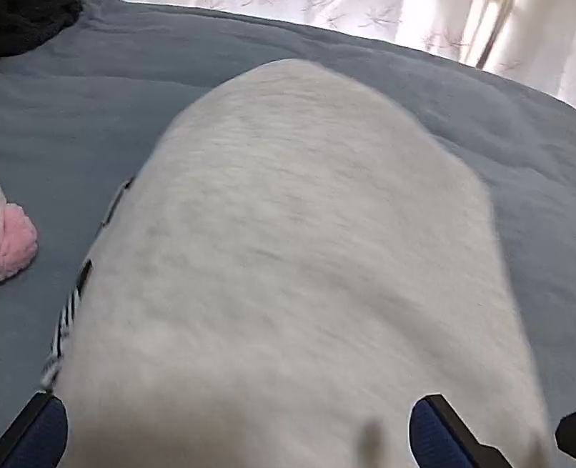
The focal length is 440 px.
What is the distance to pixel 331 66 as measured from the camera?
0.784 m

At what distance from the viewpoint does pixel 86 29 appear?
29.67 inches

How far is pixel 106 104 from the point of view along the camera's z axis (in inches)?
22.26

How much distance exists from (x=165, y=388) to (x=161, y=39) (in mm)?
771

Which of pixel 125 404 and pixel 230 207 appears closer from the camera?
pixel 125 404

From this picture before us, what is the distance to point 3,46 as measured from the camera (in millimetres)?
610

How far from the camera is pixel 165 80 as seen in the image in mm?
637

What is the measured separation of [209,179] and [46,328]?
9.44 inches

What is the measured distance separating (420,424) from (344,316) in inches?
2.41

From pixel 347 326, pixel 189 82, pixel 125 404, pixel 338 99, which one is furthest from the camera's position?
pixel 189 82

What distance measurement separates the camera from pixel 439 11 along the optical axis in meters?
0.924

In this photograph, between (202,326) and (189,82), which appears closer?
(202,326)

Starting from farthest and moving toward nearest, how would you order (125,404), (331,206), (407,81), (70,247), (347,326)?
(407,81), (70,247), (331,206), (347,326), (125,404)

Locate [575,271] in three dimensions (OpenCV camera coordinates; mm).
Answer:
(413, 40, 528)

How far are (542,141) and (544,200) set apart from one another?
0.245 meters

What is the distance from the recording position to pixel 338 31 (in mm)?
974

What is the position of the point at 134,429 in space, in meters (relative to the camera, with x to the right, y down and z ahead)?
(-0.051, 0.066, 0.132)

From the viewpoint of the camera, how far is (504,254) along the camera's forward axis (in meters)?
0.507

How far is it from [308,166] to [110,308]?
0.110 meters

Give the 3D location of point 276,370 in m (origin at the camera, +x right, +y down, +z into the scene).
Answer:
(-0.004, 0.047, 0.145)

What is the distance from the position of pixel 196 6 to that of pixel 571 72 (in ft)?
3.197

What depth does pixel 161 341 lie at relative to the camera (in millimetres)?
146

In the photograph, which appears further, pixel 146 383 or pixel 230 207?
pixel 230 207
